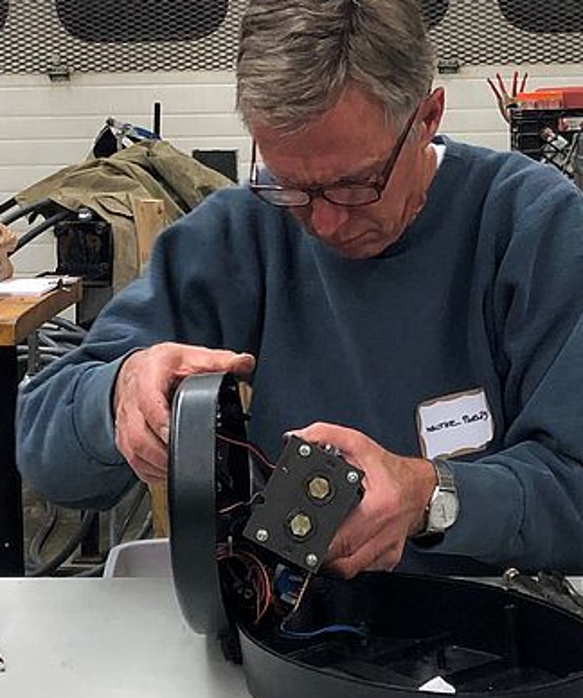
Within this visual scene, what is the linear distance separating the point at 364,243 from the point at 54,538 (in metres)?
2.47

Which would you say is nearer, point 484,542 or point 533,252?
point 484,542

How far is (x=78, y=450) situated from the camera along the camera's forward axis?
4.15 ft

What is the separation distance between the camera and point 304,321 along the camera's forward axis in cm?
141

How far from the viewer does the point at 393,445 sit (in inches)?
54.3

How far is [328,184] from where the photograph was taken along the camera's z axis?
1.25 metres

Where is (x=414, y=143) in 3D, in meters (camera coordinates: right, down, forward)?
(0.12, -0.21, 1.28)

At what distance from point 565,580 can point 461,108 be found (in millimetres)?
3645

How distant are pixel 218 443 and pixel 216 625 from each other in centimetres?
14

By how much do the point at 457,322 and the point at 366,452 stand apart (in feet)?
1.50

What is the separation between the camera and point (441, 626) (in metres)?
0.99

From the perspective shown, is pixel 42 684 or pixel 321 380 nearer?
pixel 42 684

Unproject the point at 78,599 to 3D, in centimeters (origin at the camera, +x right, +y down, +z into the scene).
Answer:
(-19, 22, 118)

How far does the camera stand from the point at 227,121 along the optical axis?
470cm

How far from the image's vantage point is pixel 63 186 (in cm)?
327

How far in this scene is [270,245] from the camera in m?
1.41

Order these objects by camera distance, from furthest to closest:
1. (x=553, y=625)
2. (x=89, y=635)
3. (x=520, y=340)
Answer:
(x=520, y=340), (x=89, y=635), (x=553, y=625)

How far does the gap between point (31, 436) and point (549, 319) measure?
0.54m

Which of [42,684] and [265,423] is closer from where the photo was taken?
[42,684]

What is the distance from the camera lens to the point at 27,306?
8.21ft

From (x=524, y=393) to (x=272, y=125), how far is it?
39 centimetres

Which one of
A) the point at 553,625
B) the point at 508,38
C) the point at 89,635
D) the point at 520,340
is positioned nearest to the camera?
the point at 553,625

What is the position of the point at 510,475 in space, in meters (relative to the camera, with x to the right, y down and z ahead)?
(0.19, 0.11, 1.13)
